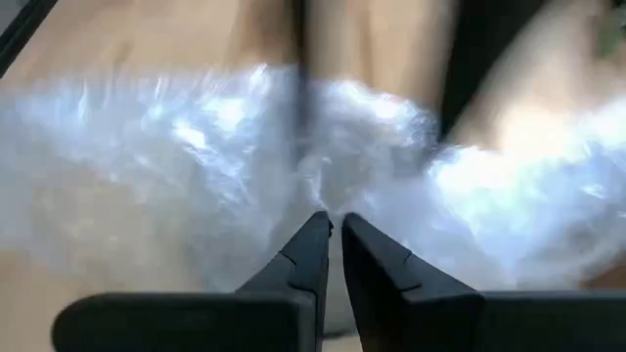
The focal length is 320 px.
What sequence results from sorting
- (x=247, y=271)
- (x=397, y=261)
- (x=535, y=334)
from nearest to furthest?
1. (x=535, y=334)
2. (x=397, y=261)
3. (x=247, y=271)

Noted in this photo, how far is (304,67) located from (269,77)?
2.6 cm

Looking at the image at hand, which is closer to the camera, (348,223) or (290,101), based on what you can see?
(348,223)

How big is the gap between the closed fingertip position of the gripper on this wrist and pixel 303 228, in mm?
24

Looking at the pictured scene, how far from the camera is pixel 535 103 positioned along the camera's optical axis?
0.761 ft

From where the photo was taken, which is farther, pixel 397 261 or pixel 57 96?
pixel 57 96

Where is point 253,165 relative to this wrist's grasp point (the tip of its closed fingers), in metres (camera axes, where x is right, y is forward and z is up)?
(-0.047, 0.090, 0.026)

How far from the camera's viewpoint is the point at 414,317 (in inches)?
1.99

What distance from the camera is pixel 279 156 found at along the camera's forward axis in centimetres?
20.0

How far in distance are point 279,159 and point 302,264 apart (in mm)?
136

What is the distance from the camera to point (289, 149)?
7.91 inches

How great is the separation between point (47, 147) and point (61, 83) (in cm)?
4.5

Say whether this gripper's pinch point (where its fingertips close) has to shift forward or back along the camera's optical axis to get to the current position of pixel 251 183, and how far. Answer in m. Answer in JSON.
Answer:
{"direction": "forward", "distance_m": 0.086}

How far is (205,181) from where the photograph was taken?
197mm

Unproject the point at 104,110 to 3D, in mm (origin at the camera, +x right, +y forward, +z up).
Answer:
(-137, 207, 44)

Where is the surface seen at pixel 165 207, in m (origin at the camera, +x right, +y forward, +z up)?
(-0.088, 0.189, -0.018)

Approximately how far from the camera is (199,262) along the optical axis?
17.3 cm

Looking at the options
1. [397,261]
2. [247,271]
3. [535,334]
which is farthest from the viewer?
[247,271]

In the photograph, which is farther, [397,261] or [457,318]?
[397,261]

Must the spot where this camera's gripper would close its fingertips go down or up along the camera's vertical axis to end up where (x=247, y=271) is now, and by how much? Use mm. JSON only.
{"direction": "down", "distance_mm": 31}

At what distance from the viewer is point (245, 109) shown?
0.21m

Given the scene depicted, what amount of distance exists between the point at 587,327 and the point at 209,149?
0.647 feet

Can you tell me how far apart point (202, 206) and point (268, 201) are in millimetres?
39

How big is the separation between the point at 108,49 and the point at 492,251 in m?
0.28

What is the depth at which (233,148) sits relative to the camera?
0.20 m

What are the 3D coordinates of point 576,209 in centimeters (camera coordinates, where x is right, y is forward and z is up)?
(16.6, 19.8, -2.0)

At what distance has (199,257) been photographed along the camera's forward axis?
174 millimetres
